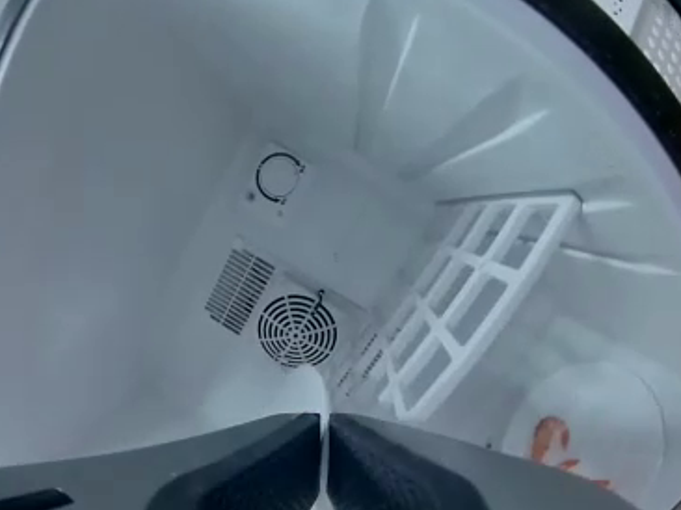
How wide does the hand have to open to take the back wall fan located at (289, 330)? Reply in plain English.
Something like 83 mm.
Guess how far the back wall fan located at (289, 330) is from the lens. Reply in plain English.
About 278 mm from the camera.
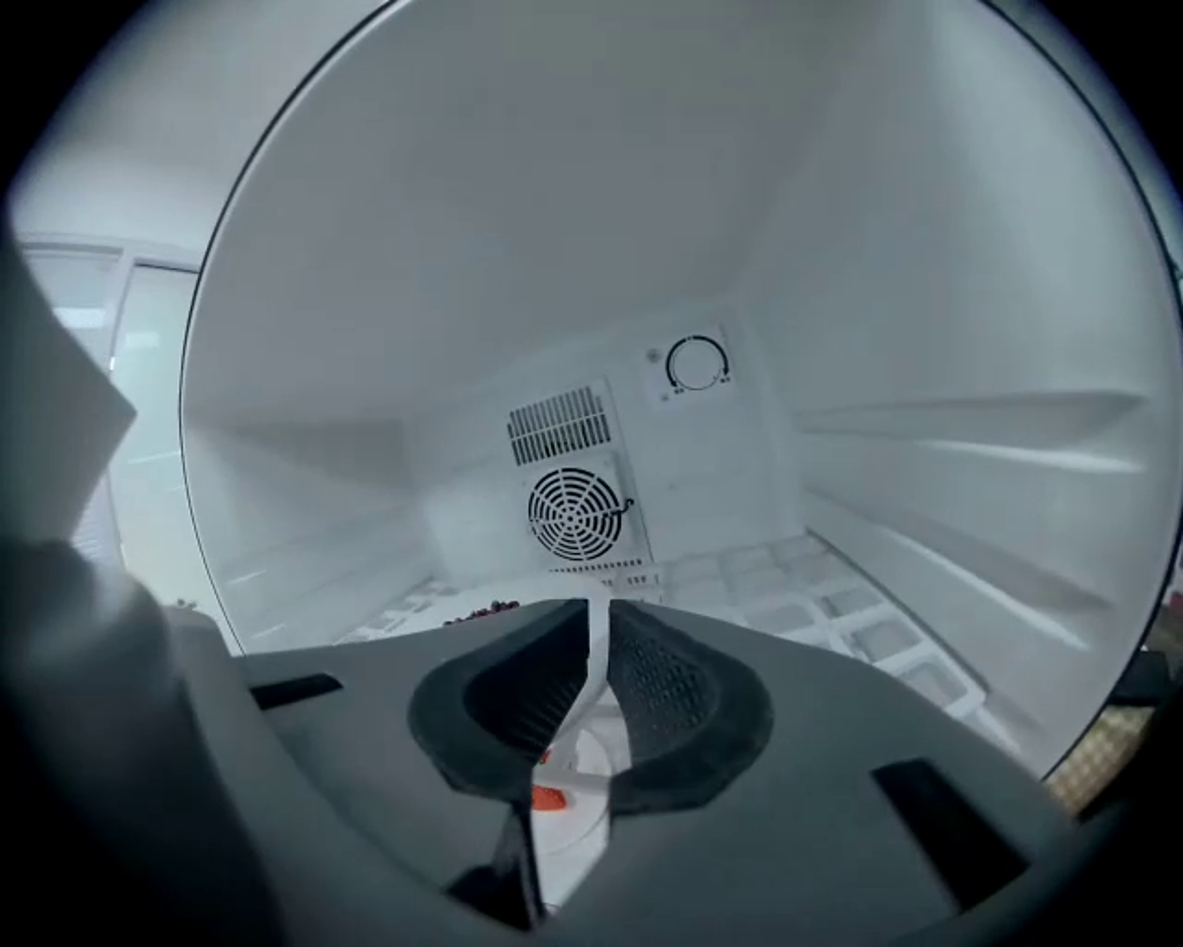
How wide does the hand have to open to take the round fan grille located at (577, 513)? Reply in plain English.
Something like 81 mm.
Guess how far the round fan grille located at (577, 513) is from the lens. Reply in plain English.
About 221 mm from the camera.
